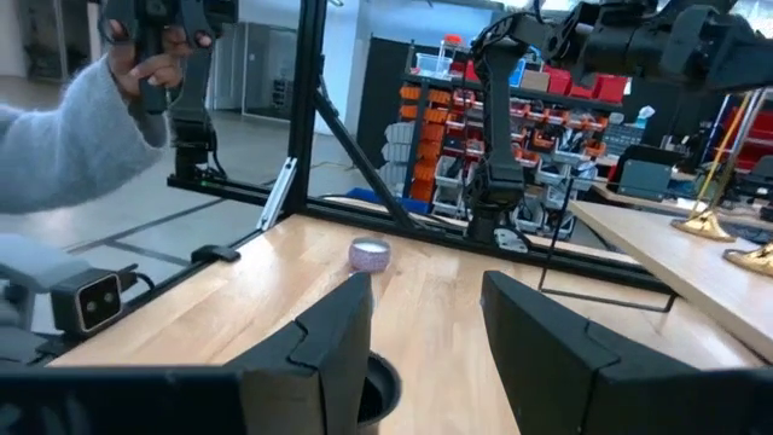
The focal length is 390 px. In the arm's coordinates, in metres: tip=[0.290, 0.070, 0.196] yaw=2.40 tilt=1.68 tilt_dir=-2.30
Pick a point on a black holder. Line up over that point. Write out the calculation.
Black holder: at (377, 389)
Spot straight below the gripper: (408, 384)
Gap right in the image ≈ -0.009 m
Gap up in the image ≈ 0.003 m
Image right, in the arm's axes = (cos(yaw), sin(yaw)) = (cos(2.40), sin(2.40)) = (-0.737, 0.675)
Image up, in the arm's axes = (-sin(yaw), cos(yaw)) = (-0.675, -0.737)
Move = gap right × image right + gap up × image up = -0.009 × (-0.737, 0.675) + 0.003 × (-0.675, -0.737) = (0.005, -0.008) m
Target = tip + move = (0.290, 0.070) + (0.005, -0.008) = (0.295, 0.062) m
Distance to move = √(0.005² + (-0.008)²) = 0.009 m
Lined up before the move (within 0.02 m)? 0.009 < 0.02, so yes
